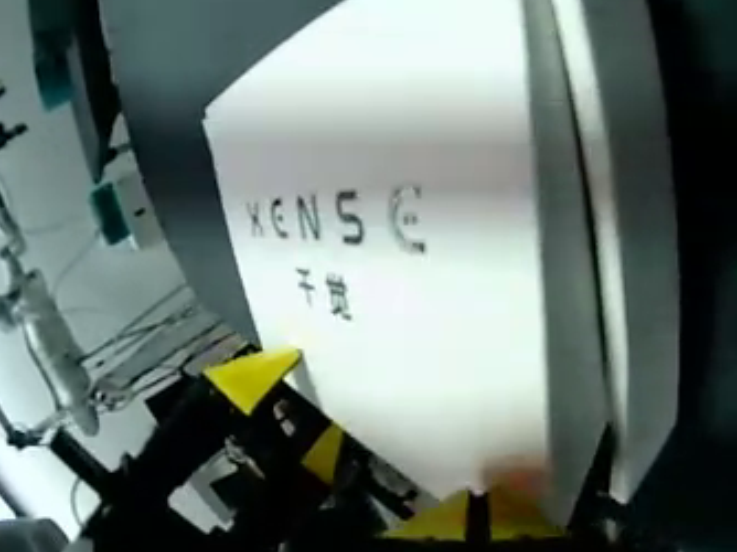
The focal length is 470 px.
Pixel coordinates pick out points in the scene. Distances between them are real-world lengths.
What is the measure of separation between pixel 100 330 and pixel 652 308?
10.499ft

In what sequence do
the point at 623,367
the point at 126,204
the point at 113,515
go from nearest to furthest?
1. the point at 623,367
2. the point at 113,515
3. the point at 126,204

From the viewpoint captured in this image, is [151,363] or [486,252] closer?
[486,252]

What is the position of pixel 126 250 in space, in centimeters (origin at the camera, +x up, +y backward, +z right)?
(19.2, -275.2, -160.9)

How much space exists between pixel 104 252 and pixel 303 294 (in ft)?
9.90

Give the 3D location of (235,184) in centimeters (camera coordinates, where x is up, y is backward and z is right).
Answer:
(4.2, -20.5, -6.3)

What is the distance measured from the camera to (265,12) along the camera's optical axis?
8.19 inches

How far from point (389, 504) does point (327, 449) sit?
314.5cm

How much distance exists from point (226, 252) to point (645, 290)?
15.40 inches

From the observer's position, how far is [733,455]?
0.11 meters

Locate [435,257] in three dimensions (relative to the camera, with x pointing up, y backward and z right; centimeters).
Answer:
(0.4, -10.7, 1.6)

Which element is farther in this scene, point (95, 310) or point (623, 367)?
point (95, 310)

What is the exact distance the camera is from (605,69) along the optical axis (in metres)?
0.07

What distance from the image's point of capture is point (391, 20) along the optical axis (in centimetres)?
9.3

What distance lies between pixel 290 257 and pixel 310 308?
0.02 meters

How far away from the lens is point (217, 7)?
0.812 ft

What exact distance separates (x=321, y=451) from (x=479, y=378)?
0.381ft

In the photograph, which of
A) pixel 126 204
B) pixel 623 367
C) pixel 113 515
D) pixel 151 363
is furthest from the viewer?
pixel 126 204

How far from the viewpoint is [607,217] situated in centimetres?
7.8

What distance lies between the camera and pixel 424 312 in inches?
4.57

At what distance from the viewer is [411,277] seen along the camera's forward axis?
0.381 feet

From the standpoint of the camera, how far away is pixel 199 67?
0.30 meters

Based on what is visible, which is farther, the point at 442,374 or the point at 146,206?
the point at 146,206
